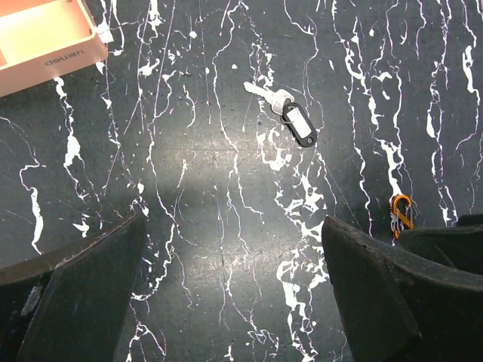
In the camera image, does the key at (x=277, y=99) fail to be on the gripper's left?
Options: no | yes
yes
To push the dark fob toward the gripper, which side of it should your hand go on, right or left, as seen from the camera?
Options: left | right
right
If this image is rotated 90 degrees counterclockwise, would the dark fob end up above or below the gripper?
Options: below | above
above
